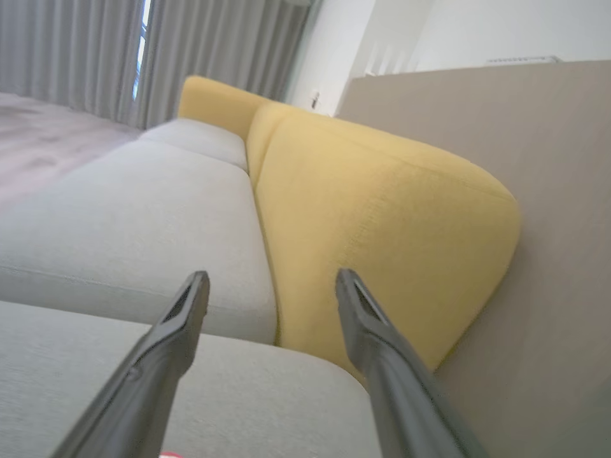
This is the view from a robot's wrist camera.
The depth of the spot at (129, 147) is 113.4 centimetres.
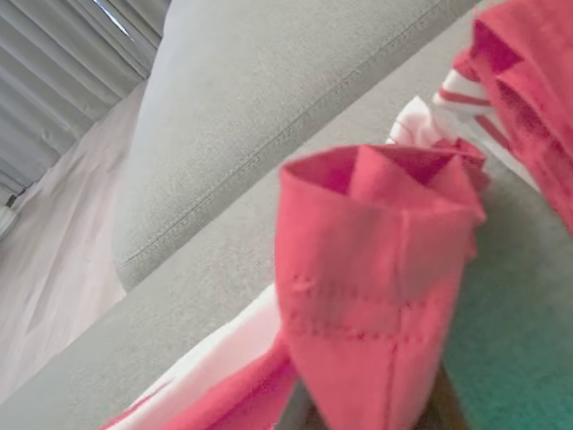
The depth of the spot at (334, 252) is 6.7 centimetres.
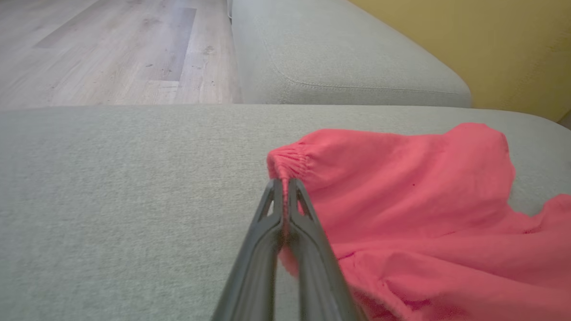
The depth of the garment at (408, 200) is 17.8 centimetres.
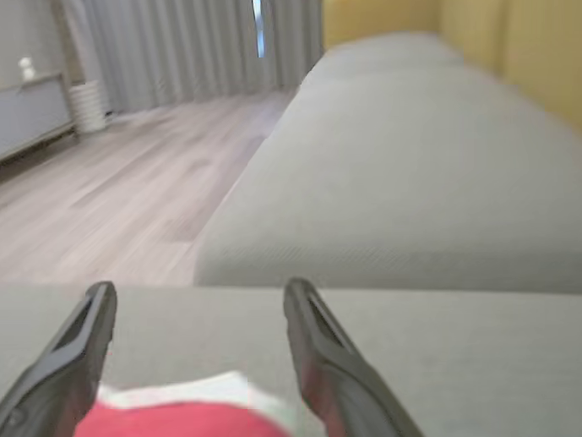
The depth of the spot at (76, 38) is 319.5 centimetres.
